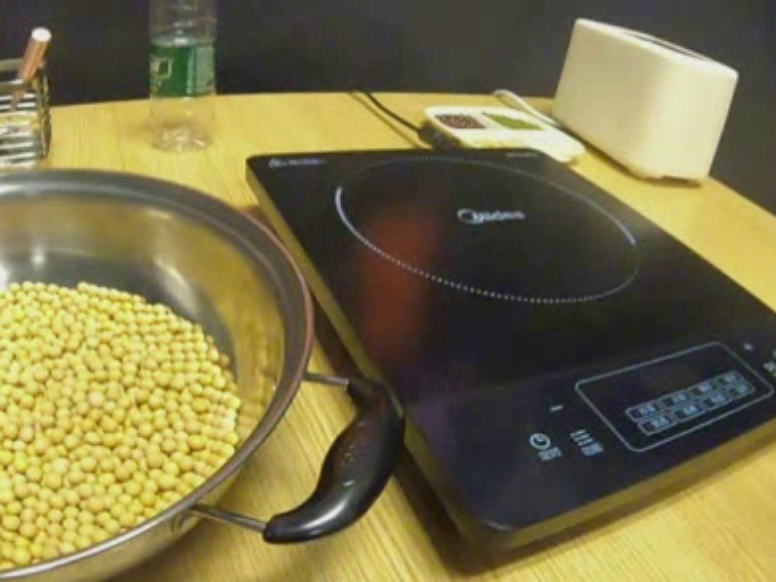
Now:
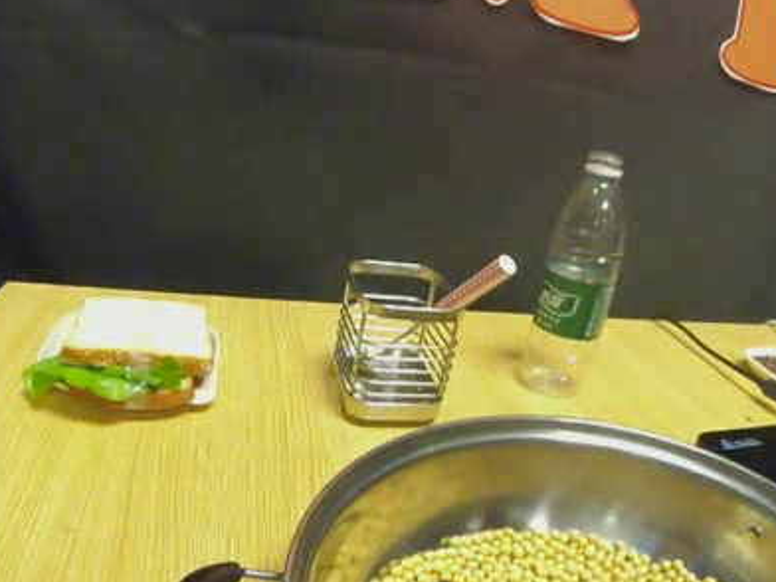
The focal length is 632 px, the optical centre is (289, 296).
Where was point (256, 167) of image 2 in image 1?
out of view
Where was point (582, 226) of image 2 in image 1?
[176, 1]
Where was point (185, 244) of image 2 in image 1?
out of view
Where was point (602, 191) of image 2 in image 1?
out of view
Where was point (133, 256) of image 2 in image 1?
out of view
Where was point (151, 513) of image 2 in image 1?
out of view
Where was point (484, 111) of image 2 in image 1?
out of view
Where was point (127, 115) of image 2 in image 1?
out of view
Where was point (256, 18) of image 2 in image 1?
out of view
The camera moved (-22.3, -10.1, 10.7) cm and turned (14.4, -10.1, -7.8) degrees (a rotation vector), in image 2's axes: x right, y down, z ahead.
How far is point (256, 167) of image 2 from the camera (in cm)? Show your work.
Same point in image 1: out of view, so can't triangulate
Depth by eye ~ 72.6 cm
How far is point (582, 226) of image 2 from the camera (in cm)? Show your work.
Same point in image 1: (176, 1)
Lens distortion: too large to triangulate
Depth by eye ~ 48.8 cm
